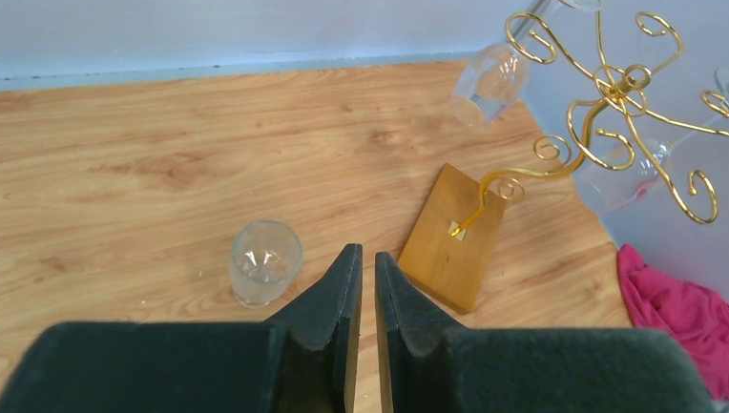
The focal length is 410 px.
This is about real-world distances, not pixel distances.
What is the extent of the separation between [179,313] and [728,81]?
60.0 cm

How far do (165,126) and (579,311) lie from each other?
2.186ft

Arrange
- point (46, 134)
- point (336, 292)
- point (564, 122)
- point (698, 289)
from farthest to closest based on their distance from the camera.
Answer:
point (564, 122) → point (698, 289) → point (46, 134) → point (336, 292)

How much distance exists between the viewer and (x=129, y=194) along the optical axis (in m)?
0.494

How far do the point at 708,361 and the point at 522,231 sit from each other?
0.332 m

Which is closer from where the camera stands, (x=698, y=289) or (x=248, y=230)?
(x=248, y=230)

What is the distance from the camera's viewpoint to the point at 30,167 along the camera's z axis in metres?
0.471

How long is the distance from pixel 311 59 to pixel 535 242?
19.04 inches

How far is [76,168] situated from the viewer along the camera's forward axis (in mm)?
487

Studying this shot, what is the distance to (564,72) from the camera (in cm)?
82.0

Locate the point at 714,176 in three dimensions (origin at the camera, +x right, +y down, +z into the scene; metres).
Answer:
(0.554, -0.047, 0.639)

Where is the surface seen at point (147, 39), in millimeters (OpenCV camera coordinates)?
(-292, -225, 553)

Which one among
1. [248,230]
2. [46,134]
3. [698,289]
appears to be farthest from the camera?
[698,289]

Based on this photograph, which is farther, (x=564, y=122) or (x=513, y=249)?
(x=564, y=122)

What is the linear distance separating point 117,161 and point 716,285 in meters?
0.924

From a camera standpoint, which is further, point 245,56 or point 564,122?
point 564,122

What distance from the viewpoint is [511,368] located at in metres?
0.032

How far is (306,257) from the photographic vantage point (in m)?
0.532

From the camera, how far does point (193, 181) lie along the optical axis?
52.7 cm

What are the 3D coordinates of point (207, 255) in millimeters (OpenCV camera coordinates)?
(-187, 58, 491)

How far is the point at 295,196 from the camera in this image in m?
0.566

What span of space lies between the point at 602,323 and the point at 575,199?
22.9 centimetres

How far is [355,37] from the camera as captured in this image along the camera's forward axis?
0.712m
